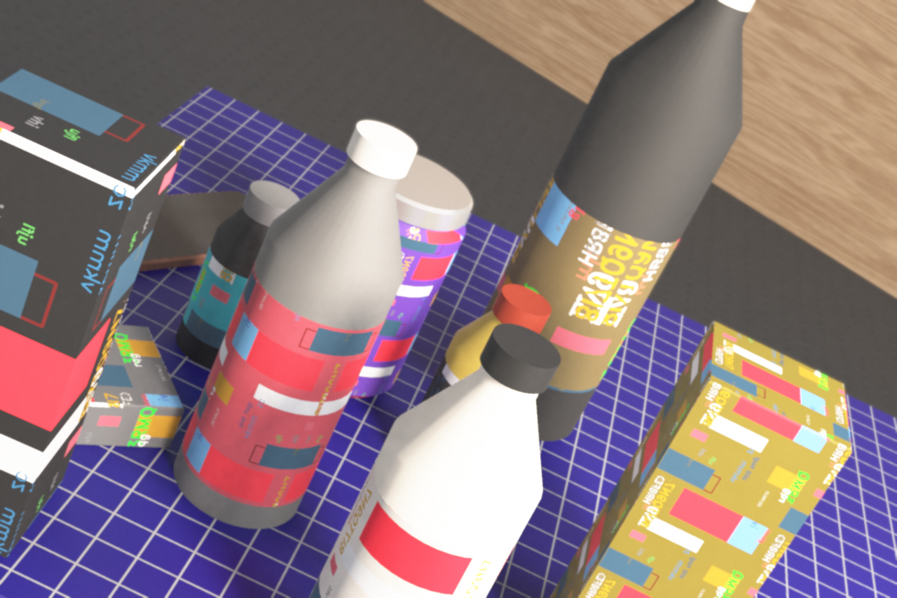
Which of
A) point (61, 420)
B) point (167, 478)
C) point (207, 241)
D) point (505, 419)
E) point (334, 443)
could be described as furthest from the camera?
point (207, 241)

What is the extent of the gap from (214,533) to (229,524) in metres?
0.013

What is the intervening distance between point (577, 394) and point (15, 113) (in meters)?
0.444

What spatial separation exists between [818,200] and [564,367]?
267.9 centimetres

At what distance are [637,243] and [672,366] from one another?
0.265 m

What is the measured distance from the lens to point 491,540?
573 millimetres

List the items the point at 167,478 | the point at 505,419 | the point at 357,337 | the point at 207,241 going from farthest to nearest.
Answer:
1. the point at 207,241
2. the point at 167,478
3. the point at 357,337
4. the point at 505,419

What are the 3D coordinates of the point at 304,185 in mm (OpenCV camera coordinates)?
(-111, -87, 1087)

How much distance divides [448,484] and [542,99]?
3.054m

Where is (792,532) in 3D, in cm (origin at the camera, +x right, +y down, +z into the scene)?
(15.8, 10.7, 64.8)

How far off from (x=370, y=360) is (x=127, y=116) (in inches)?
11.15

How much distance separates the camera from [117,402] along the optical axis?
71.4 centimetres

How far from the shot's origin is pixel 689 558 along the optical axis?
0.664 metres

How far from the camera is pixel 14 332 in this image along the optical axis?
58.0 cm

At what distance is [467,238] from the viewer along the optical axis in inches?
44.40

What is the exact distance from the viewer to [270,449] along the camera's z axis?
69.2cm

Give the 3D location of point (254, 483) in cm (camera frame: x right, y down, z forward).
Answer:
(-9.7, 9.2, 70.2)

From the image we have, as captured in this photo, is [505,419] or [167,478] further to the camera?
[167,478]

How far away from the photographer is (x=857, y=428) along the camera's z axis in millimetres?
1124

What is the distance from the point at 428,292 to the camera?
2.727 feet

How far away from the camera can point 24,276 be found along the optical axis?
568 mm

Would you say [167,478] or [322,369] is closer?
[322,369]

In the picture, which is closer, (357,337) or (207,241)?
(357,337)
